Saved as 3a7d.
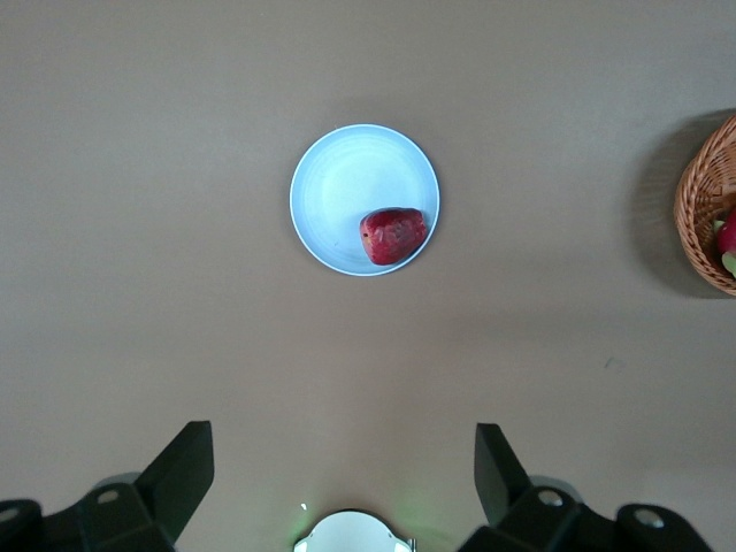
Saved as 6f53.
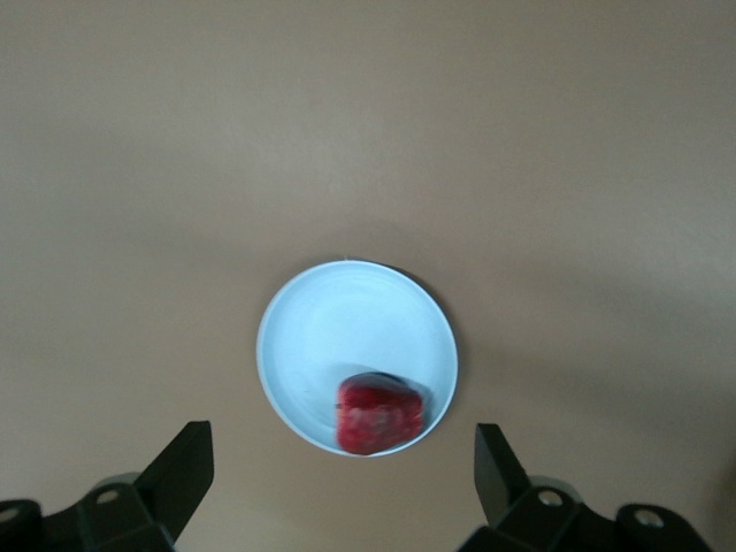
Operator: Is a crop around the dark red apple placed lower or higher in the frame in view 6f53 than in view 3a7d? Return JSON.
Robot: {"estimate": "lower"}
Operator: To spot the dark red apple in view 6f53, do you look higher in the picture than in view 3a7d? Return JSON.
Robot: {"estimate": "no"}
